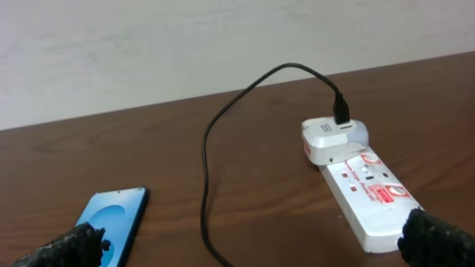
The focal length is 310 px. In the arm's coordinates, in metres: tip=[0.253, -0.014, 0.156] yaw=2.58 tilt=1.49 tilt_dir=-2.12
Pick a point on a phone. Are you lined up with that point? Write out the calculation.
Phone: at (109, 230)
Where the gripper would land if lowered vertically: below the image
Gap right in the image ≈ -0.159 m
Gap up in the image ≈ 0.161 m
Image right, in the arm's axes = (cos(yaw), sin(yaw)) = (cos(2.58), sin(2.58)) = (-0.846, 0.533)
Image up, in the arm's axes = (-sin(yaw), cos(yaw)) = (-0.533, -0.846)
Move = gap right × image right + gap up × image up = -0.159 × (-0.846, 0.533) + 0.161 × (-0.533, -0.846) = (0.049, -0.221) m
Goal = tip + move = (0.253, -0.014) + (0.049, -0.221) = (0.302, -0.235) m
Length of the move = √(0.049² + (-0.221)²) = 0.226 m
Lined up (within 0.02 m)? 0.226 ≥ 0.02, so no
